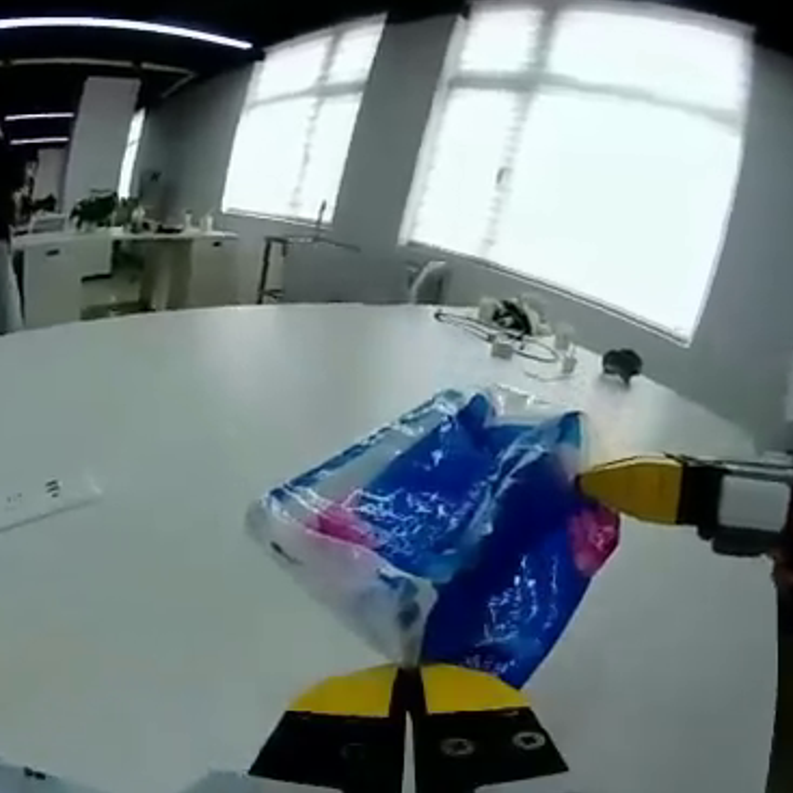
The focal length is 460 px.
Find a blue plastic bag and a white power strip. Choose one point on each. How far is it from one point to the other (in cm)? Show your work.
Blue plastic bag: pixel (448, 534), depth ≈ 14.3 cm
White power strip: pixel (44, 495), depth ≈ 30.7 cm
Difference across the image ≈ 33.6 cm
Depth difference = 30.7 − 14.3 = 16.4 cm
Distance = √(difference across the image² + depth difference²) = √(33.6² + 16.4²) = 37.4 cm
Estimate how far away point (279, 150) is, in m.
3.045
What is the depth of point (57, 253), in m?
1.946
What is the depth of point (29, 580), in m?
0.234
